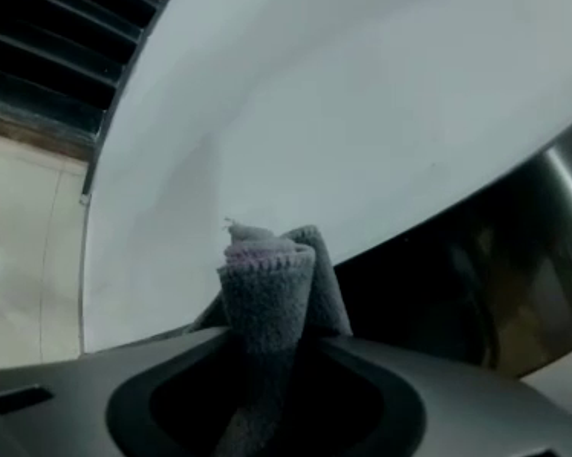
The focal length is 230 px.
The spot at (456, 57) — depth?
A: 65mm
B: 117mm
-> B
How far does the cloth at (269, 312) lie from the point of view of this shot?
A: 45mm
B: 89mm
-> B
What distance is the spot at (340, 109) from the camera at?
A: 326mm
B: 171mm
-> B
How far is the cloth at (269, 312) away from the spot at (340, 109)?
A: 27mm
B: 49mm
C: 89mm
D: 162mm
-> D
How far is the spot at (156, 353) from where the picture was taken?
A: 66mm
B: 43mm
C: 29mm
D: 19mm
-> A
